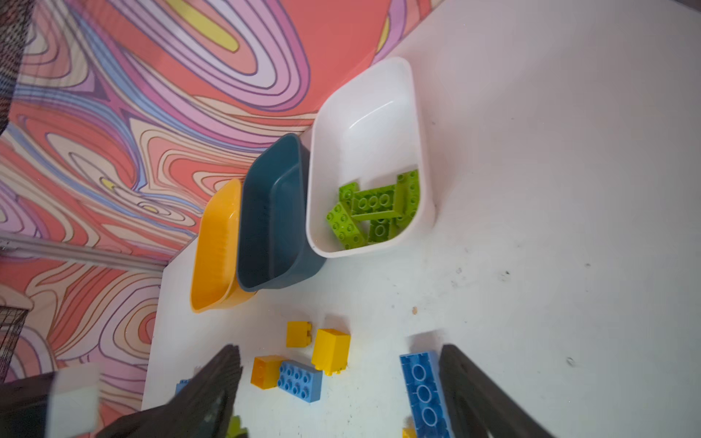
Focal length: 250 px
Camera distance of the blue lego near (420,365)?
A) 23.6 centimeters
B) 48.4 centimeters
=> A) 23.6 centimeters
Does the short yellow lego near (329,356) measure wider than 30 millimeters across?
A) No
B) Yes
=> B) Yes
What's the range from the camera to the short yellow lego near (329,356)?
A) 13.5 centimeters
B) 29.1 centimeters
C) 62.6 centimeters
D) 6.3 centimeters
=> B) 29.1 centimeters
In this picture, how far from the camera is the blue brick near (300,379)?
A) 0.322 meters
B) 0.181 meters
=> A) 0.322 meters
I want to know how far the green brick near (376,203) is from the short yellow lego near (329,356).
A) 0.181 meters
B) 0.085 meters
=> A) 0.181 meters
